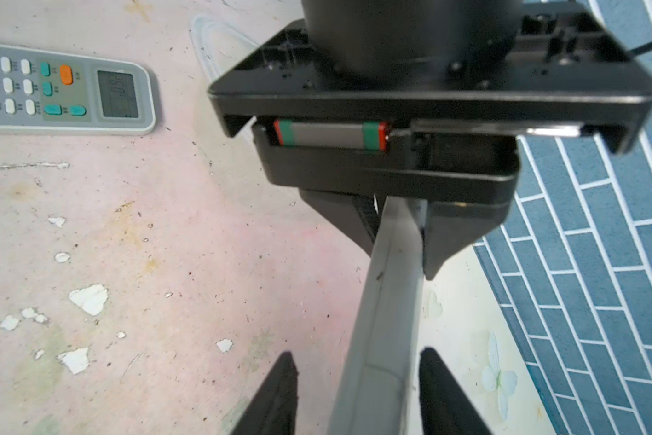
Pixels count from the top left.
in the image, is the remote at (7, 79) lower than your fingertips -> No.
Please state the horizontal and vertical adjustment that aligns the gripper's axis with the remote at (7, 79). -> You'd move 22.2 cm left and 5.6 cm up.
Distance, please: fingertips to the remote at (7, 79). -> Looks like 27.4 cm.
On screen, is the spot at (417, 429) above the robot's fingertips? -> No.
